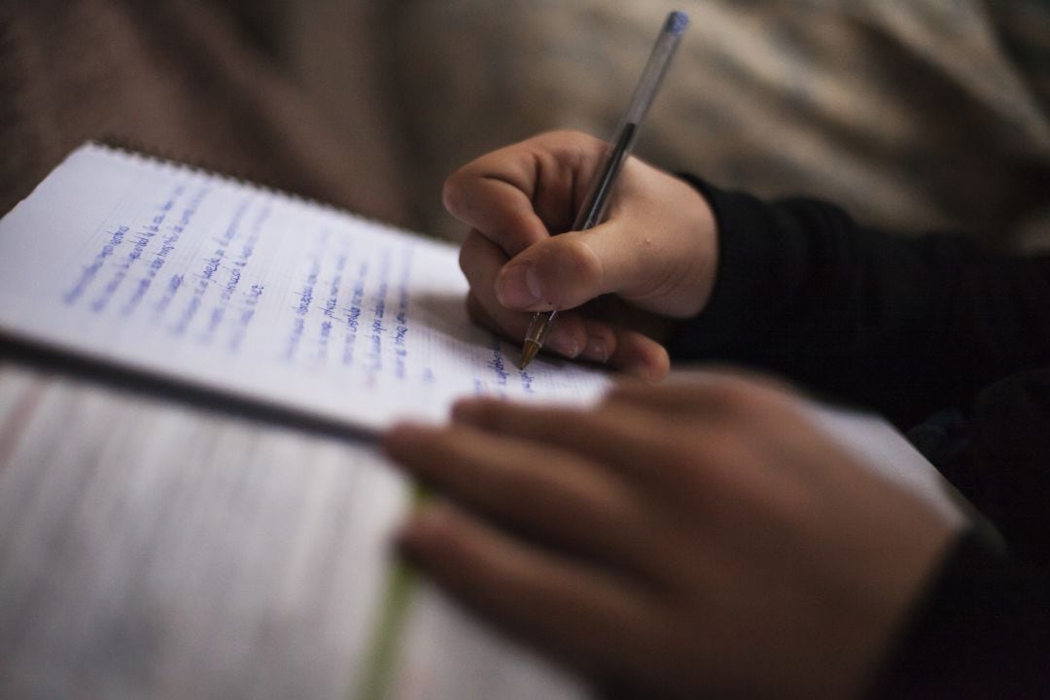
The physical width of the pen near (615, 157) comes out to 7 mm.
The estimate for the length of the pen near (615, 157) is 135 mm.
